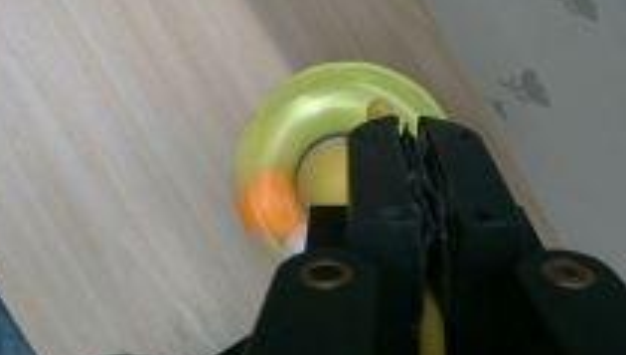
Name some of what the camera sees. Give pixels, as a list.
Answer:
- yellow ring toy (326, 156)

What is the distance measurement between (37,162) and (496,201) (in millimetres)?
308

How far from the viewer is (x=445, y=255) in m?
0.085

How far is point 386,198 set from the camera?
0.290ft

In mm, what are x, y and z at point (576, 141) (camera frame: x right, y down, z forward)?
(109, -15, 260)

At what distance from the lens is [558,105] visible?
10.17 inches

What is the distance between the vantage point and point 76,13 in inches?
13.44

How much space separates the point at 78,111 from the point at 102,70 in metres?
0.025

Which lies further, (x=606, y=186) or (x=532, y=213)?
(x=532, y=213)

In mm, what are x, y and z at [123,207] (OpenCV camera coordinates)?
(-98, 15, 347)

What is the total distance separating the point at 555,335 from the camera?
6.3 cm

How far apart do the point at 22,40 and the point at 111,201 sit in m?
0.096

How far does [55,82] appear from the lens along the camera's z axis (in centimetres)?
34.3

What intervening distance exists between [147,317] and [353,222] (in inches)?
11.40

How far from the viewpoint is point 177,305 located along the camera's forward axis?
351 mm

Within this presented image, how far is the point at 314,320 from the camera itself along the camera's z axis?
0.068 meters

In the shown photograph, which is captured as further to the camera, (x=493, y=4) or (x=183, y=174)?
(x=183, y=174)

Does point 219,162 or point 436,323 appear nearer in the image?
point 436,323
